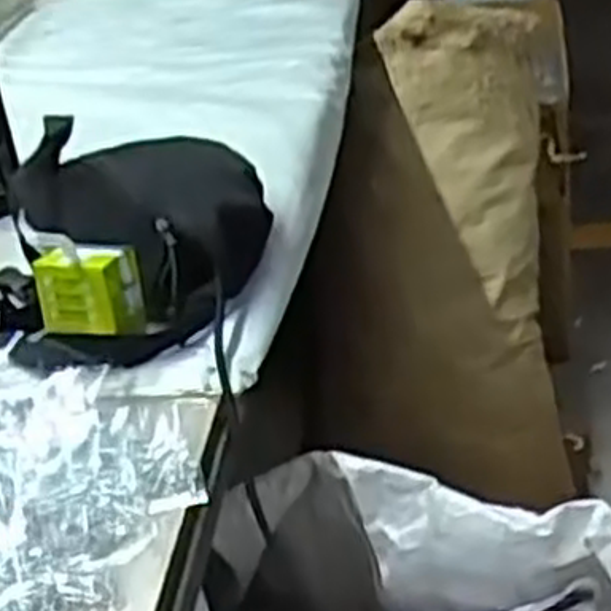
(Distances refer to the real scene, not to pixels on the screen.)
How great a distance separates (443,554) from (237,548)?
149 millimetres

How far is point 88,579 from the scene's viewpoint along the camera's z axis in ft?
1.832

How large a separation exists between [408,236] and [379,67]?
26.9cm

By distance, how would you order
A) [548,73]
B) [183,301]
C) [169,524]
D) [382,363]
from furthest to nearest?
[548,73] > [382,363] > [183,301] > [169,524]

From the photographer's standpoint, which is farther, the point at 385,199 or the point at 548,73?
the point at 548,73

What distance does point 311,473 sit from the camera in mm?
782

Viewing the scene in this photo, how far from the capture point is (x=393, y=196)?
1.544 metres

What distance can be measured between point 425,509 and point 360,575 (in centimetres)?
9.5

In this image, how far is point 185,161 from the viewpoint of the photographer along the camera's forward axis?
878 mm

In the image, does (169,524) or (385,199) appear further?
(385,199)

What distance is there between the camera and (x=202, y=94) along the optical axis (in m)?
1.256

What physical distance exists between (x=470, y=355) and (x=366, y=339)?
7.64 inches

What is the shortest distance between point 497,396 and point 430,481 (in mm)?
922

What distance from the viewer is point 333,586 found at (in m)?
0.796

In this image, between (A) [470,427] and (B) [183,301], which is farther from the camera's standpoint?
(A) [470,427]

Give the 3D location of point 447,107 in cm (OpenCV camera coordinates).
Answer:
(20.9, -28.9, 163.3)

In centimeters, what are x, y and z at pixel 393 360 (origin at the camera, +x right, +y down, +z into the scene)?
(12.3, 7.6, 153.6)

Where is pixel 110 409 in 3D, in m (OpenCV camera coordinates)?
(-0.114, 0.062, 0.667)

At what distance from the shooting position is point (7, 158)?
97.6cm

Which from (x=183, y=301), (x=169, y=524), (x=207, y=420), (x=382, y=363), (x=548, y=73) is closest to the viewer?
(x=169, y=524)

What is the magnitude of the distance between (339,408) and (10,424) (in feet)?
2.822

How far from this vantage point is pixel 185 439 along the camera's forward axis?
0.637 m

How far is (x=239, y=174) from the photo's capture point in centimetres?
85.4
